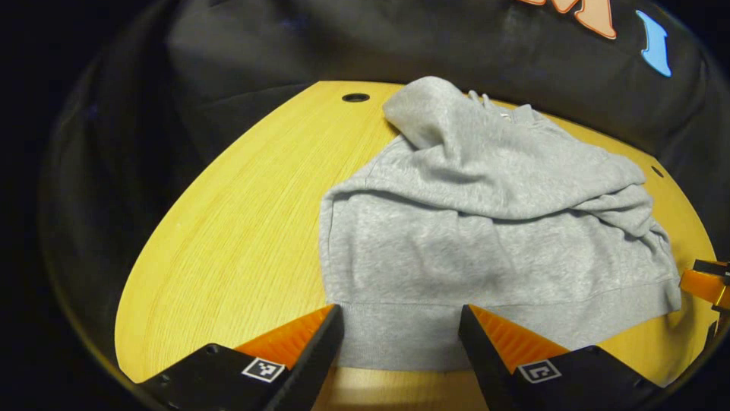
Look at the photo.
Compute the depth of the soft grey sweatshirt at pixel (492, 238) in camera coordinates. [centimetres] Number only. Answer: 16.9
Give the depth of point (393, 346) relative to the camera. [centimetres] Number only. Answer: 12.6
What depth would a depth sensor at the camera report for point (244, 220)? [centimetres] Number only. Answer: 21.1
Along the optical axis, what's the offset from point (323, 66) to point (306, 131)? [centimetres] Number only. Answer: -14.1
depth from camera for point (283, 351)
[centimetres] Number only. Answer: 8.7
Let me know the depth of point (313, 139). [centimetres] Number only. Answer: 31.0
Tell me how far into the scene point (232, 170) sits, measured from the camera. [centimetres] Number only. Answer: 27.2
